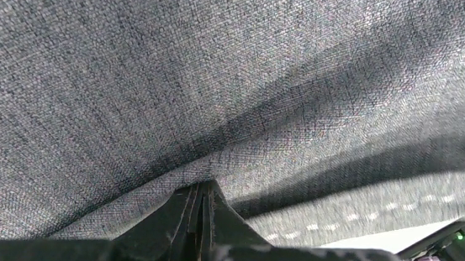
Quick check: fingertips to the cloth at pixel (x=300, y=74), along the approach axis, how far in centimeters?

approximately 2.4 centimeters

Quick one: lateral offset from the jaws to the cloth in centimeters?

3.9 centimeters to the right

